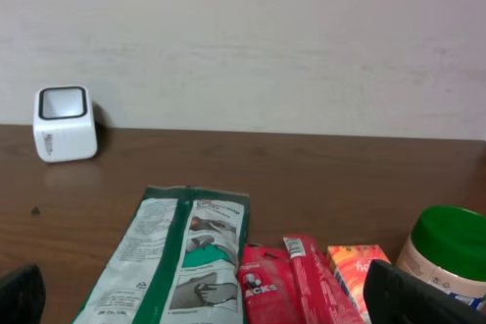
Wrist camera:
Question: Does reaching the white scanner mean moving the hand left or right?
Options: right | left
Answer: left

Question: Along the approach axis, how far is the green-and-white pouch ahead of the jaws?
Options: 13.7 cm | 27.8 cm | 56.7 cm | 6.7 cm
Answer: 13.7 cm

Question: Please say whether the small orange box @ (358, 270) lies to the right of the robot's hand.
Options: No | Yes
Answer: Yes

Question: Is the green-lidded jar right of the gripper or left of it?
Options: left | right
Answer: right

